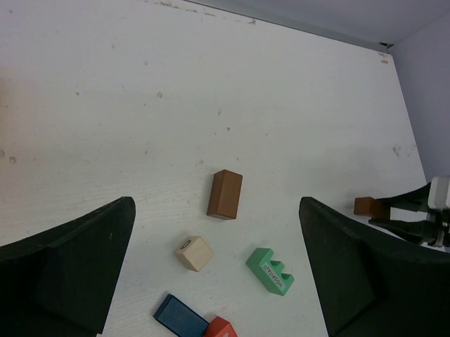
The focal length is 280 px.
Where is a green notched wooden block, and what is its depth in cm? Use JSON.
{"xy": [277, 282], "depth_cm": 36.3}
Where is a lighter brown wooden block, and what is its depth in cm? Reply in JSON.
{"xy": [194, 253], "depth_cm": 32.0}
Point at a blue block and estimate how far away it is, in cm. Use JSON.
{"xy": [172, 314], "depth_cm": 30.7}
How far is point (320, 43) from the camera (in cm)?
57.0
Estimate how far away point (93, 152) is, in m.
0.315
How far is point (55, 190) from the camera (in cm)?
28.9
